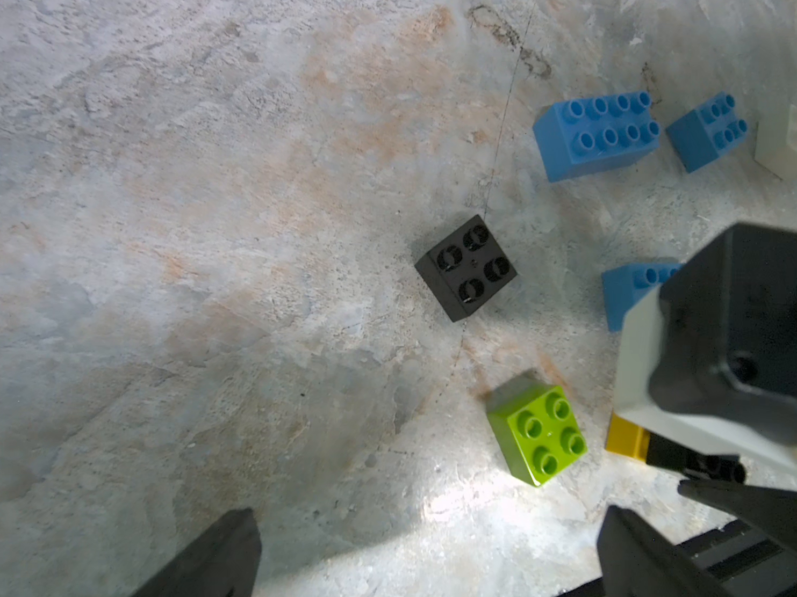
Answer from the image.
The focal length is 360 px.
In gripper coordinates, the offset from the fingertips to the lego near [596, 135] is 0.09 meters to the right, 0.08 meters up and 0.15 meters forward.
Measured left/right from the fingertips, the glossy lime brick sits 0.05 meters to the right.
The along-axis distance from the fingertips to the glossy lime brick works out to 0.06 meters.
